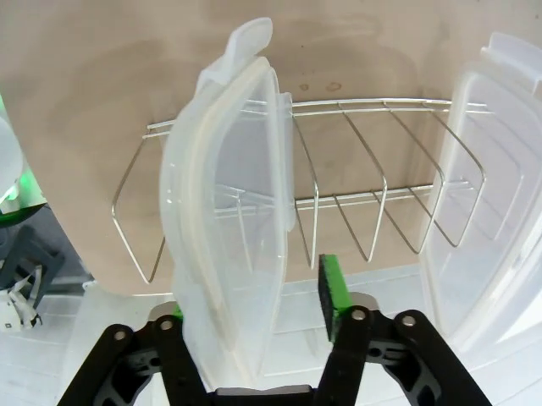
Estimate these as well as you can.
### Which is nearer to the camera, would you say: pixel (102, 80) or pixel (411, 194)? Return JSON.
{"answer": "pixel (102, 80)"}

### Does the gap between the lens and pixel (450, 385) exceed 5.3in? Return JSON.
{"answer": false}

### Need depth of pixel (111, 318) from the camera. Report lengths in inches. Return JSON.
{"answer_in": 58.6}

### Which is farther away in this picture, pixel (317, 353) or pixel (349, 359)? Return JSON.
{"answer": "pixel (317, 353)"}

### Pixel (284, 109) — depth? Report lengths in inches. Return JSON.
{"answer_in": 8.9}

